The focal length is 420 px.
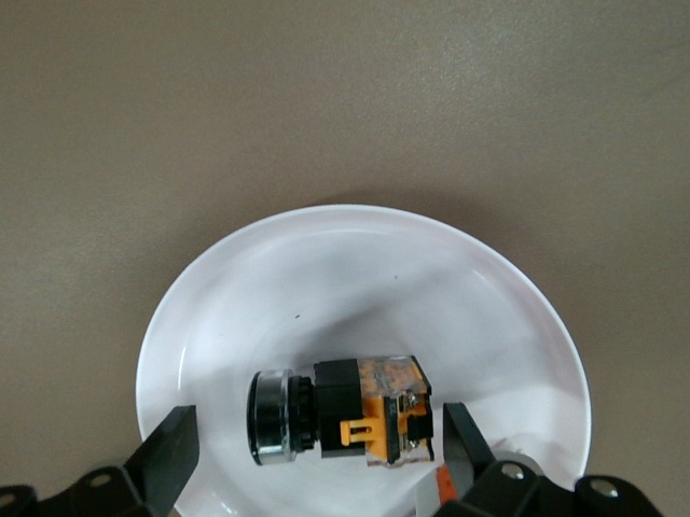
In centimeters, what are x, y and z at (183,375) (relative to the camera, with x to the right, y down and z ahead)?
(-7.4, 5.2, 18.8)

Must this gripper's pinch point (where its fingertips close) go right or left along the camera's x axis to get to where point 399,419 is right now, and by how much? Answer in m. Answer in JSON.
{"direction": "right", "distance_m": 0.030}

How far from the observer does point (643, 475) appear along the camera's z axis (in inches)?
7.15

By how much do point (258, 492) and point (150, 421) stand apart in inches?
2.49

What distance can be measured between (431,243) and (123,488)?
0.123 metres

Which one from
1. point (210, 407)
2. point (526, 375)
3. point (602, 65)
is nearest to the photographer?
point (602, 65)

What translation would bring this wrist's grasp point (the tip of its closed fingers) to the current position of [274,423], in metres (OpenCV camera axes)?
(-0.016, 0.000, -0.013)

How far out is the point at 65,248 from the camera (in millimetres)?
188

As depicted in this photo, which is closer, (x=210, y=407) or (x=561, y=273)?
(x=561, y=273)

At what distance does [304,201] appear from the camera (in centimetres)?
17.1

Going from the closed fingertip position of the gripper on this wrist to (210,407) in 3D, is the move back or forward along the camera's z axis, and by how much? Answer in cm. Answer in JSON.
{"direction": "forward", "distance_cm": 2.9}

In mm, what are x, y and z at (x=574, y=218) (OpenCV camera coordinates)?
(88, -16, 161)

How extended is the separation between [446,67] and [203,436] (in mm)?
192

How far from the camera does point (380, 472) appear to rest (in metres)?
0.192

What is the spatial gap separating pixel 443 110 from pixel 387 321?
0.285 feet

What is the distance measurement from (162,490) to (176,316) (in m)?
0.071

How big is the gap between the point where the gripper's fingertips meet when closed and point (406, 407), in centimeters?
3.6

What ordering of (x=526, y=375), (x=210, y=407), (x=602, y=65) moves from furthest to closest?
(x=210, y=407) > (x=526, y=375) > (x=602, y=65)

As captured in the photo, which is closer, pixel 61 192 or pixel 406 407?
pixel 406 407

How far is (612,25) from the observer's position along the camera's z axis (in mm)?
144

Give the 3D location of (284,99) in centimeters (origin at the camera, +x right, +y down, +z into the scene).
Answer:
(-2.5, -6.3, 16.2)

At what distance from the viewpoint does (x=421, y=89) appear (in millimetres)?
156

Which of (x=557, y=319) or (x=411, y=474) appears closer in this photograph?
(x=557, y=319)

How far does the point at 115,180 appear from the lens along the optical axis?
0.583 feet

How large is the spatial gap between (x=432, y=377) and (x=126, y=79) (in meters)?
0.177

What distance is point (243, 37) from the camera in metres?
0.158

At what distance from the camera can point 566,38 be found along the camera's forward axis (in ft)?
0.481
